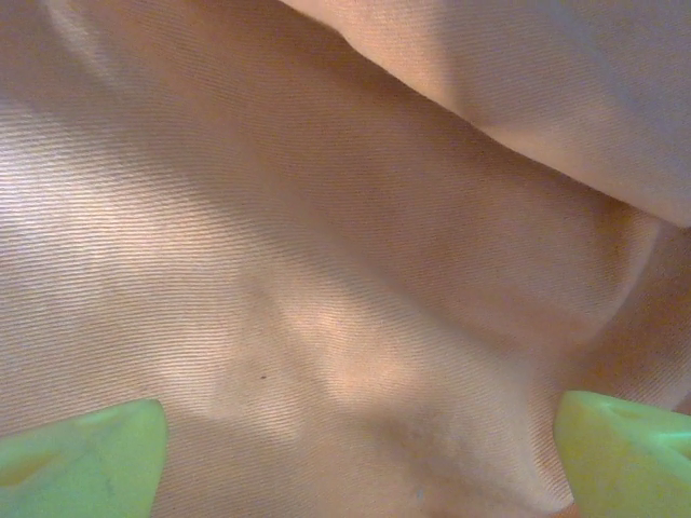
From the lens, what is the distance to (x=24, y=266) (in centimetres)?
10.6

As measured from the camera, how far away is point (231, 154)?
11.9cm

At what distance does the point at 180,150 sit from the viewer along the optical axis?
115mm

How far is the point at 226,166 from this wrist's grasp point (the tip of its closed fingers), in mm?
76

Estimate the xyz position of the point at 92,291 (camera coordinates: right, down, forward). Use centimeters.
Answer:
(-6.8, 0.8, 11.0)

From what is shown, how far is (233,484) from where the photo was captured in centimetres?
13.1

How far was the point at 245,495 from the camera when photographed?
0.133m

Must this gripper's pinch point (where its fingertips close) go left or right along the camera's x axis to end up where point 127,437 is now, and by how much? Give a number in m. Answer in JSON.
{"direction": "left", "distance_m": 0.044}

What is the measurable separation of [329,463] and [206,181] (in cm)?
9.6

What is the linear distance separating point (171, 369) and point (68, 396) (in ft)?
0.089

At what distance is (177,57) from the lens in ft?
0.375

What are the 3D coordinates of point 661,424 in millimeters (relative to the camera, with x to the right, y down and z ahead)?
(53, 28, 72)

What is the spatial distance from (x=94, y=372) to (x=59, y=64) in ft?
0.265

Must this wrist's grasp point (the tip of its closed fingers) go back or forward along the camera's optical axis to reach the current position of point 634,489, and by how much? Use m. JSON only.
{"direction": "back", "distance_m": 0.025}

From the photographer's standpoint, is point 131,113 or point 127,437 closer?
point 127,437

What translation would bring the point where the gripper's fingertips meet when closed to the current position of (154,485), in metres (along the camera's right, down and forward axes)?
(-0.043, 0.013, -0.004)

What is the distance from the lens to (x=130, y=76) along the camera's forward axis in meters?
0.111

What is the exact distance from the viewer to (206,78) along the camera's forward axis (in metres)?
0.118

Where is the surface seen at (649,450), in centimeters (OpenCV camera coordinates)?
(4.6, 2.9, 6.5)

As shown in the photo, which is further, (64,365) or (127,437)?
(64,365)

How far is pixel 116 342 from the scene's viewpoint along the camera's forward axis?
0.113 metres

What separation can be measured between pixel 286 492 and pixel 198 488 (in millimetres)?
27

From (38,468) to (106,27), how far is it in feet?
0.342

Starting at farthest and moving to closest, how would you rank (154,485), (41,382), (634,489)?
(41,382) → (154,485) → (634,489)

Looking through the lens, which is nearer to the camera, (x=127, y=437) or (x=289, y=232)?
(x=127, y=437)

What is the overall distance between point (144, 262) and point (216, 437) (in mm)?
57

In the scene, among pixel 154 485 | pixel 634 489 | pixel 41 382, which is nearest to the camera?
pixel 634 489
